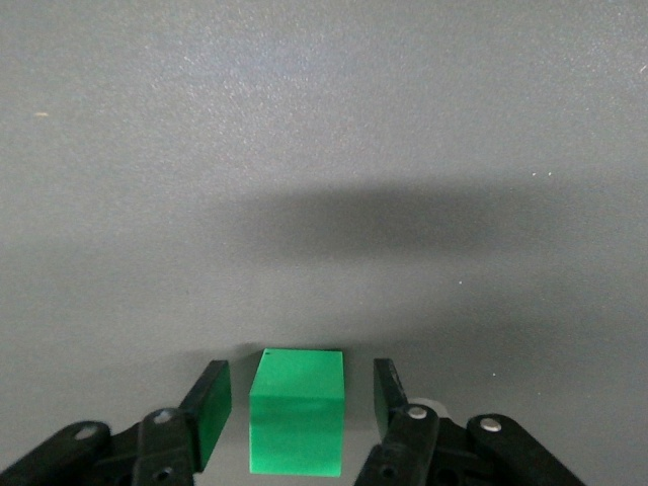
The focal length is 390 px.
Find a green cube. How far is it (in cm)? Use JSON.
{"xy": [298, 389], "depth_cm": 14.4}
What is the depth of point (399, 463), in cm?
8.6
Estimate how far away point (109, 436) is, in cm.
10.7
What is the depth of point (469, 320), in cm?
16.6
